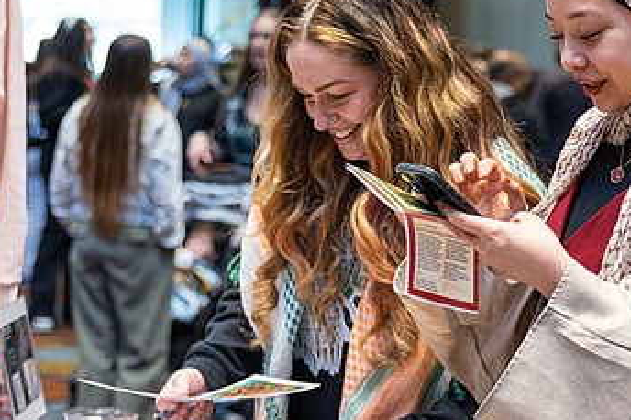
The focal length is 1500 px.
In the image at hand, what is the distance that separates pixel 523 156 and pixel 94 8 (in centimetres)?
891

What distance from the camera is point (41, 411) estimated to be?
2.81m

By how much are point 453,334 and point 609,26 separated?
407 mm

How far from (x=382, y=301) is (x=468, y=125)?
0.28m

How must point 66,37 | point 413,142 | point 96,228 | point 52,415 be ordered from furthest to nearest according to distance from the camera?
point 66,37
point 96,228
point 52,415
point 413,142

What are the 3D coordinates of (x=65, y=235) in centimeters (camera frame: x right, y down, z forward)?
(-161, 17, 964)

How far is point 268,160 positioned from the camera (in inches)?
93.9

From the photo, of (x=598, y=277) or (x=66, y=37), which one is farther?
(x=66, y=37)

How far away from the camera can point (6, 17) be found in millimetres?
3018

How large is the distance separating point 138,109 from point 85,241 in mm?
598

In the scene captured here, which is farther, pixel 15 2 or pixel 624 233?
pixel 15 2

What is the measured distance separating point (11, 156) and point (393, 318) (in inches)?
47.5

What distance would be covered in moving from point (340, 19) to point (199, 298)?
455 centimetres

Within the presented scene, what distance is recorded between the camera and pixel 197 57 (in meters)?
7.53

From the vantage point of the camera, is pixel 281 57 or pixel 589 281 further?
pixel 281 57

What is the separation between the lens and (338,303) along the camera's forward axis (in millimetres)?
2209

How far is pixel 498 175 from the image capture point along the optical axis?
5.95ft

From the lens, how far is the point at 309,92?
2170 millimetres

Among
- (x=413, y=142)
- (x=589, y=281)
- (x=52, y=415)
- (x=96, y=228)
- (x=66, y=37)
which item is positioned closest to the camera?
(x=589, y=281)

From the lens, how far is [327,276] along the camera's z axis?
222 centimetres

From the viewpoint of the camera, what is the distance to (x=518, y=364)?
5.22 feet

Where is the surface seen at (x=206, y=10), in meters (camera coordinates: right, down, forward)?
(-0.80, -1.46, 11.01)

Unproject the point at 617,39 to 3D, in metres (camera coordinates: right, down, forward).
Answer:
(0.34, -0.19, 1.69)
